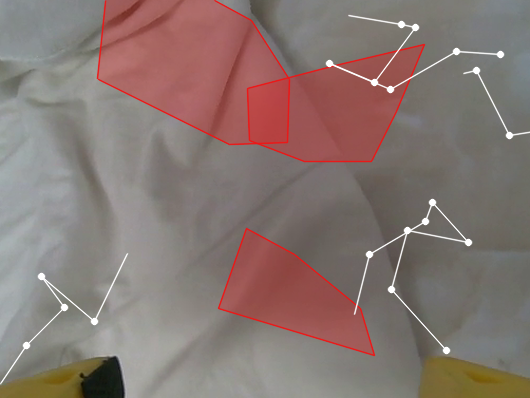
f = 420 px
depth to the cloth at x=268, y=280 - 6.3 inches
